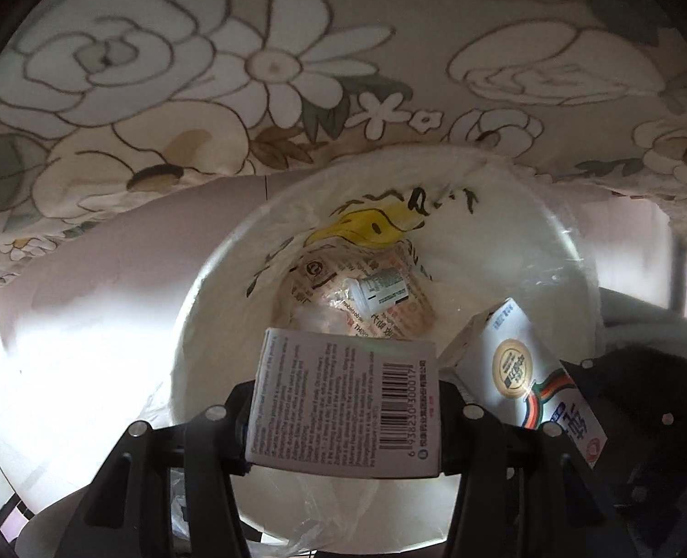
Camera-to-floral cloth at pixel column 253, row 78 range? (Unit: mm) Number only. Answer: 57
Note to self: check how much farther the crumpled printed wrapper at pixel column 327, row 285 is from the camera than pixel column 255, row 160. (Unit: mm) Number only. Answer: 268
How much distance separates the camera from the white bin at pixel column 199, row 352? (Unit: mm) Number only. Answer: 119
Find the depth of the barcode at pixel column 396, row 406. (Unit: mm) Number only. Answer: 71
